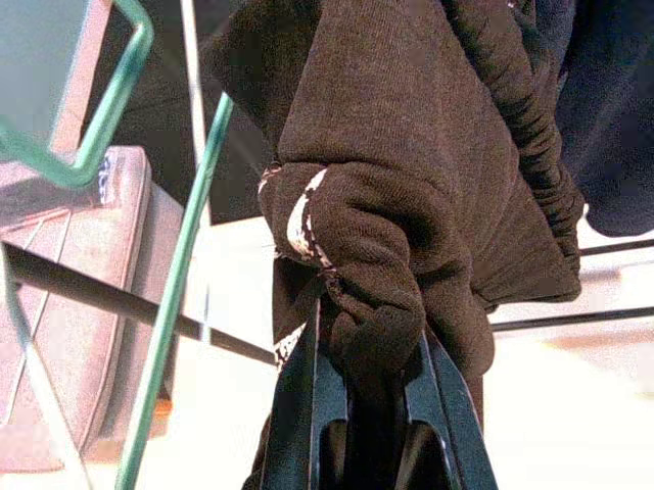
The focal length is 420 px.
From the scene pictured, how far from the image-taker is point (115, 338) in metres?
0.595

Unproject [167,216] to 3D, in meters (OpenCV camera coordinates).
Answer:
(-0.303, -0.048, 0.762)

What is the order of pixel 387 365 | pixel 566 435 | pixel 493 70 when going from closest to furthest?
pixel 387 365 < pixel 493 70 < pixel 566 435

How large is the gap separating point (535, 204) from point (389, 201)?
9.8 cm

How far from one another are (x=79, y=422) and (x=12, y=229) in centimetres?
35.3

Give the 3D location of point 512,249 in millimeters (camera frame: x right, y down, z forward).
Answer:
(69, 3, 158)

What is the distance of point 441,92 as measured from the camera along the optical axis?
100 millimetres

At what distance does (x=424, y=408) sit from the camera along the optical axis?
0.067 metres

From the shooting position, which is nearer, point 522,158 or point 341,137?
point 341,137

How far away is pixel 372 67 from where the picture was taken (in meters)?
0.087

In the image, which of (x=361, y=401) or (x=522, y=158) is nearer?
(x=361, y=401)

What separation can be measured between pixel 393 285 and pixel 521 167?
97 millimetres

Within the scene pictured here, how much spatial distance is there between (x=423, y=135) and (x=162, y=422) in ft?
2.857

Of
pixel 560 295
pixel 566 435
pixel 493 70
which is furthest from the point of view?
pixel 566 435

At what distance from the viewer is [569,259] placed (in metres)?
0.180

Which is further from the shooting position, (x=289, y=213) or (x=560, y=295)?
(x=560, y=295)

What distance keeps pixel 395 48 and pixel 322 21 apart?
0.017 meters

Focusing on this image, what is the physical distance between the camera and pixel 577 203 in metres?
0.173

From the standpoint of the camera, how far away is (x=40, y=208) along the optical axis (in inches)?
26.61

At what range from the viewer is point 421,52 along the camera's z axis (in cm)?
9.4

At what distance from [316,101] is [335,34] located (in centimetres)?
1.5

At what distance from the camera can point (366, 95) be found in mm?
86

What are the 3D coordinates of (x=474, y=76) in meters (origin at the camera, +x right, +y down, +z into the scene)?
(0.039, -0.046, 0.113)
